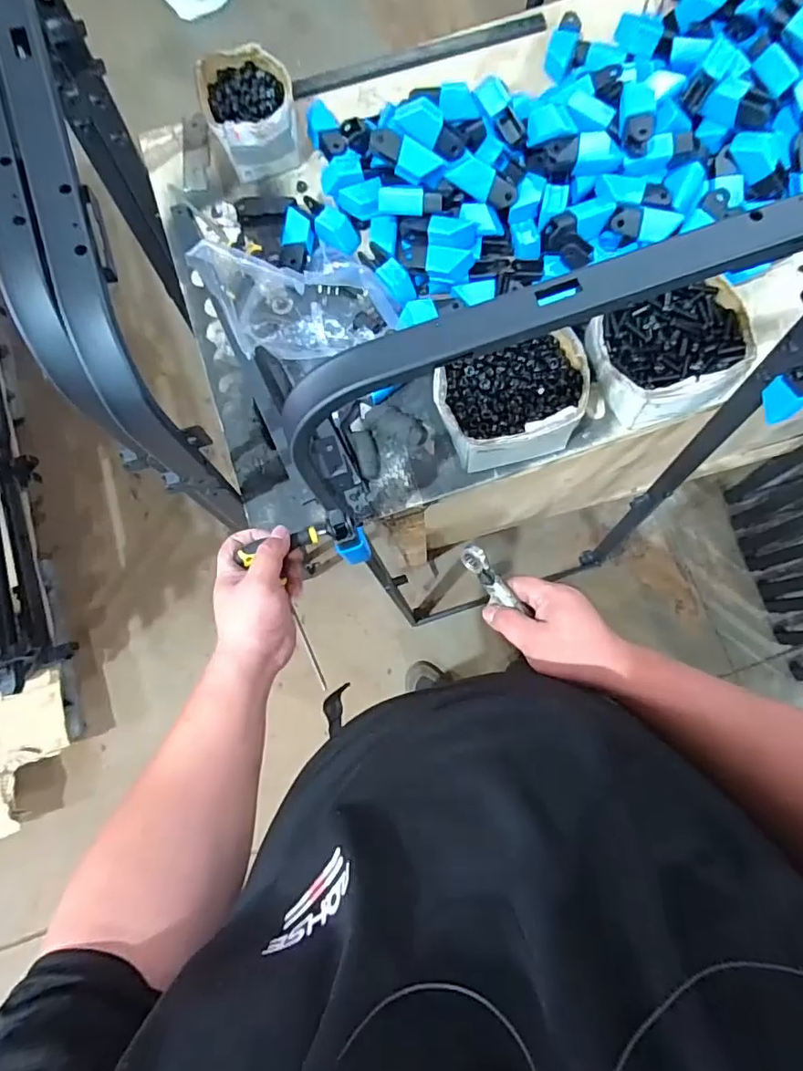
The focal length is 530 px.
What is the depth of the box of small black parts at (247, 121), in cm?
68.7
